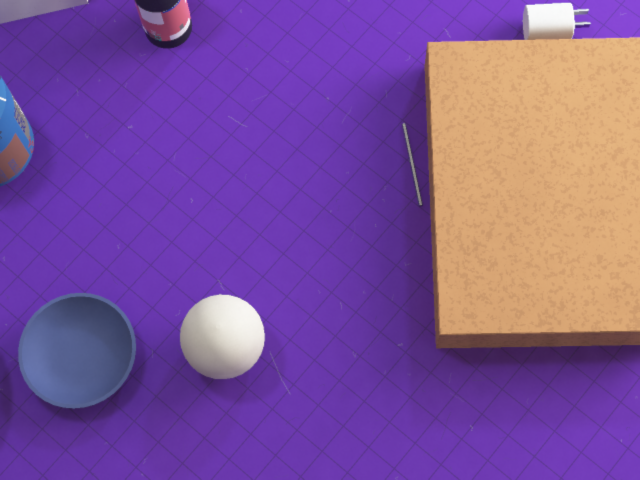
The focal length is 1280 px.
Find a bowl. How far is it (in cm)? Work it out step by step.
Position in the image: (77, 350)
Endpoints: (18, 350), (135, 350)
Apparent size = 135 - 18 = 117 px
Physical size: about 9.4 cm
Depth = focal length * physical size / apparent size = 1280 * 9.4 / 117 = 102.8 cm
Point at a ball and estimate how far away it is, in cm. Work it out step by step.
Position in the image: (222, 336)
Endpoints: (180, 337), (264, 337)
Apparent size = 264 - 180 = 84 px
Physical size: about 6.5 cm
Depth = focal length * physical size / apparent size = 1280 * 6.5 / 84 = 99.0 cm
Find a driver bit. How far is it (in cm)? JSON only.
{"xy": [412, 165], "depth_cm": 108.9}
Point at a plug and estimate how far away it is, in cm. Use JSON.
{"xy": [551, 21], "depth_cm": 109.8}
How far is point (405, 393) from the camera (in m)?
1.032
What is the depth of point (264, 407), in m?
1.031
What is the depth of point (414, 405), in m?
1.028
